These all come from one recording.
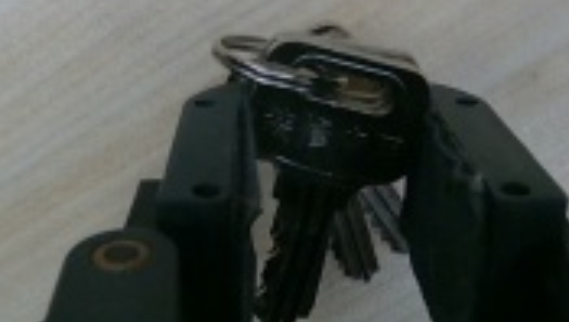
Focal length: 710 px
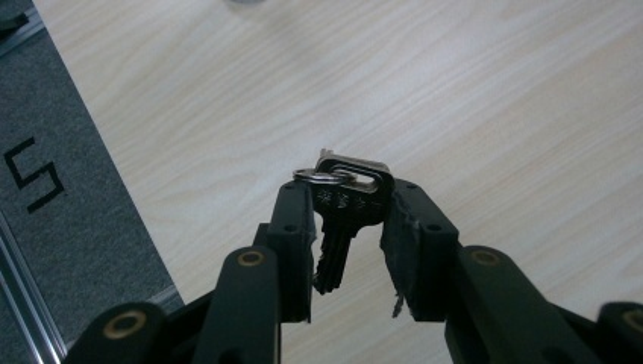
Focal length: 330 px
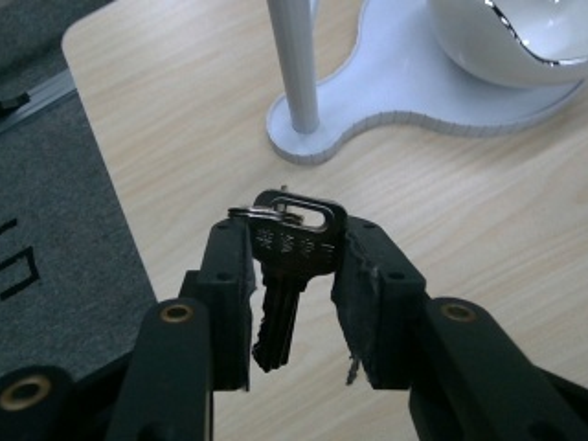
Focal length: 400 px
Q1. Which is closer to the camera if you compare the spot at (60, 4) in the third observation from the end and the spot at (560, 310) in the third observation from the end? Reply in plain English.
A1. Of the spot at (60, 4) in the third observation from the end and the spot at (560, 310) in the third observation from the end, nearest the camera position is the spot at (560, 310) in the third observation from the end.

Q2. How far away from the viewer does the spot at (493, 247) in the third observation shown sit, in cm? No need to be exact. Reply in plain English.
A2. As far as I can tell, the spot at (493, 247) in the third observation shown is 27 cm from the camera.

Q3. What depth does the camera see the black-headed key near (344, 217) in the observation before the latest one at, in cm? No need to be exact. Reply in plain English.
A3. The depth of the black-headed key near (344, 217) in the observation before the latest one is 11 cm.

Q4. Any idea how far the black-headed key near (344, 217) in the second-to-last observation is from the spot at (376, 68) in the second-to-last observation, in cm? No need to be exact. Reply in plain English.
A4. The vector from the black-headed key near (344, 217) in the second-to-last observation to the spot at (376, 68) in the second-to-last observation has a length of 15 cm.

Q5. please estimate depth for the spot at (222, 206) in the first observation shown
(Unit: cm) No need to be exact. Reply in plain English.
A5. In camera coordinates, the spot at (222, 206) in the first observation shown has a depth of 8 cm.

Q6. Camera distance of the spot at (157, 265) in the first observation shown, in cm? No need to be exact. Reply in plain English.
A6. The spot at (157, 265) in the first observation shown lies at roughly 7 cm from the camera.

